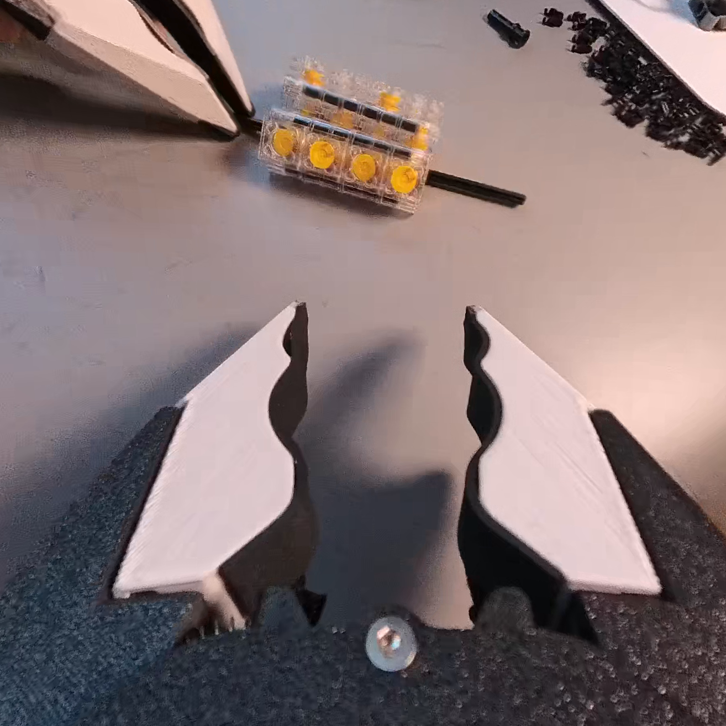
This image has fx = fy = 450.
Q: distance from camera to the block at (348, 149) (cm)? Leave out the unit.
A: 16.9
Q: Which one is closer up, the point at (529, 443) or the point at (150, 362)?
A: point at (529, 443)
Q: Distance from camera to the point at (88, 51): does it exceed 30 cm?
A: No.
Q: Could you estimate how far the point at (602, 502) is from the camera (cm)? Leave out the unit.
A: 7.1
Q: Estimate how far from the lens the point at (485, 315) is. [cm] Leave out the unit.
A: 12.5
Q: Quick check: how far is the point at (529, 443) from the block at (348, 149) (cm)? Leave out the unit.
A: 13.5
